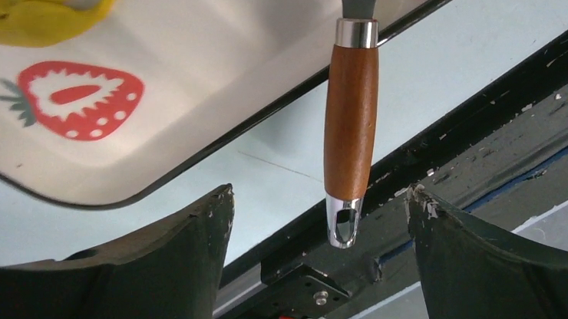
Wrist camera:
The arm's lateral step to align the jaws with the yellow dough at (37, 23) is 5 in to the left.
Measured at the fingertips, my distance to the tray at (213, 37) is 4 in.
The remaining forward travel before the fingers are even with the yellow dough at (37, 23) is 2 in.
